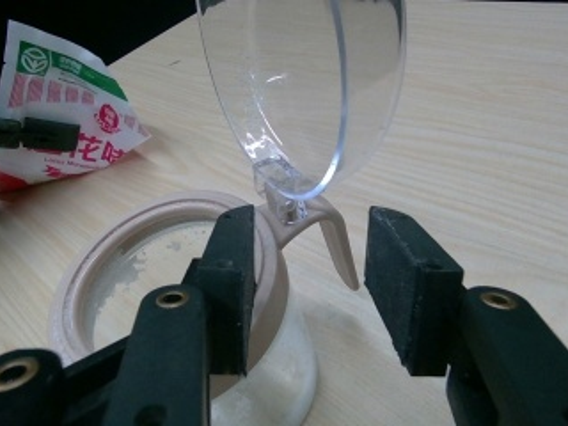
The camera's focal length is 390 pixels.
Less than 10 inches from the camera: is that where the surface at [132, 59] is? no
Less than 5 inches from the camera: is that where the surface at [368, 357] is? no
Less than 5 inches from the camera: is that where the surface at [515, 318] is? yes
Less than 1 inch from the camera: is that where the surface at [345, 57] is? no
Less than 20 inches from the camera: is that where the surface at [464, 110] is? yes
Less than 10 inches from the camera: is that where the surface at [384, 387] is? yes
